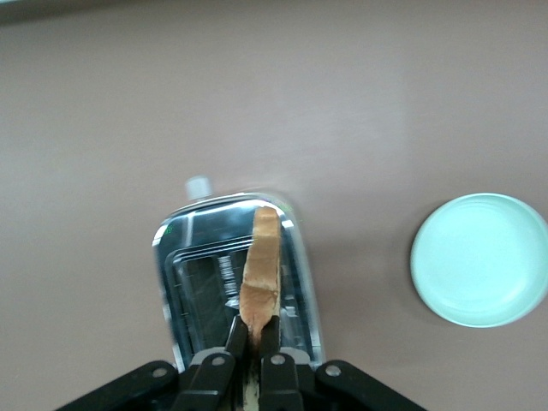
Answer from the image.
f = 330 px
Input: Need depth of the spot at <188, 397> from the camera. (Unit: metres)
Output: around 0.091 metres
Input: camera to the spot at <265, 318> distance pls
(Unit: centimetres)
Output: around 14.6 centimetres
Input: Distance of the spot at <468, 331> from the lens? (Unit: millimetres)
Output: around 507 millimetres
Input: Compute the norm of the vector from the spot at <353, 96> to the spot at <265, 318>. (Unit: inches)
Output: around 16.7 inches
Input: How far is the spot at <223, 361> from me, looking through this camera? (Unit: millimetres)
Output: around 116 millimetres
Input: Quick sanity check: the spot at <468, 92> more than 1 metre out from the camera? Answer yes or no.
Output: no
